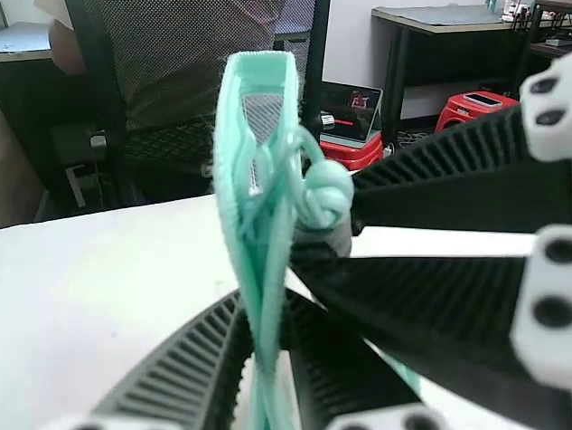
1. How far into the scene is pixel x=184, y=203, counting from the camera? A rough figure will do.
about 47 centimeters
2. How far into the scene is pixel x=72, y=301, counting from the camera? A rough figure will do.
about 35 centimeters
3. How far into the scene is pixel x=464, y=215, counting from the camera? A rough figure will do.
about 12 centimeters
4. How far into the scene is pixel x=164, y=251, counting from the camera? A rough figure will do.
about 40 centimeters
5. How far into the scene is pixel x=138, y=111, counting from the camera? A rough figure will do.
about 88 centimeters
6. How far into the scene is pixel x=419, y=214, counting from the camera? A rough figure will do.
about 13 centimeters
